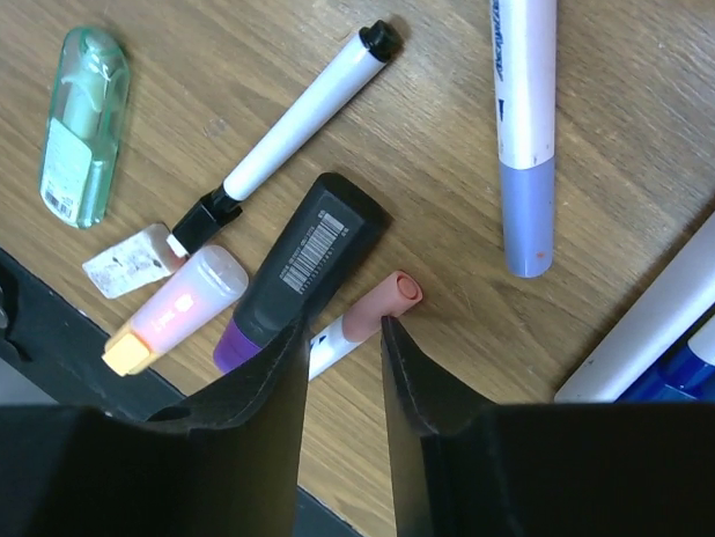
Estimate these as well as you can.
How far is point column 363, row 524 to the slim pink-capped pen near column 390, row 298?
17.1 centimeters
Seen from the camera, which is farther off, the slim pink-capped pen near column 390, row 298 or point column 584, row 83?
The slim pink-capped pen near column 390, row 298
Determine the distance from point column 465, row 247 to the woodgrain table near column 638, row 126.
5.2 centimeters
